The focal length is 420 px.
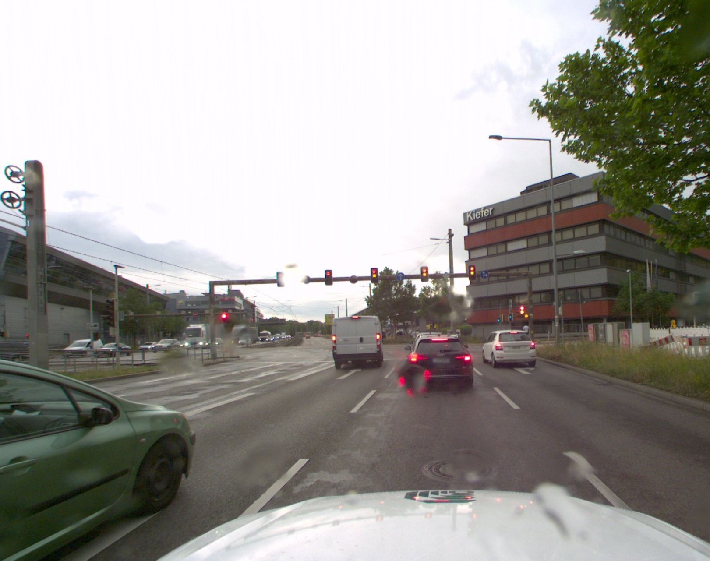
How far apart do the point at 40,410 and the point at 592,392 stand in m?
9.33

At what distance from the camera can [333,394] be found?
10.3m

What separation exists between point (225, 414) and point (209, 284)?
24411 mm

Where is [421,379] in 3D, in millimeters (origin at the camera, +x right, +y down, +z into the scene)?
(1688, 2456, 10418)

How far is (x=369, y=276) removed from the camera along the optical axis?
2980 cm

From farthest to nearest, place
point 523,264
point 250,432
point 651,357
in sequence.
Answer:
point 523,264 > point 651,357 > point 250,432

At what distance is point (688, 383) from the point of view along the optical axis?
304 inches

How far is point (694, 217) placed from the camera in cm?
919

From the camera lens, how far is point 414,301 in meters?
59.1

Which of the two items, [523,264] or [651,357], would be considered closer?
[651,357]

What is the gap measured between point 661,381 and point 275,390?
9.54 m

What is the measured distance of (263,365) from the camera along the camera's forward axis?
866 inches

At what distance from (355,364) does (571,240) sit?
43065 mm

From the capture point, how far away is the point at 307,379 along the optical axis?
13835mm

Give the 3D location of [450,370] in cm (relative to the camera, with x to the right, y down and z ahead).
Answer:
(243, 224, 1034)

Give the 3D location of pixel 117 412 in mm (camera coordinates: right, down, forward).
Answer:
(-1765, 1013, 3538)

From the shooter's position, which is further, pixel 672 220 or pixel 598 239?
pixel 598 239

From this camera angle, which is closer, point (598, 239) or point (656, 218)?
point (656, 218)

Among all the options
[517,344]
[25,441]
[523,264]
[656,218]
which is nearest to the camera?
[25,441]

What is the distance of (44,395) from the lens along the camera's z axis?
3.07 meters

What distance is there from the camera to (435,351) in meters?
10.5

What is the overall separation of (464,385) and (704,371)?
18.3 ft

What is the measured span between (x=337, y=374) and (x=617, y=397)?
9787 mm
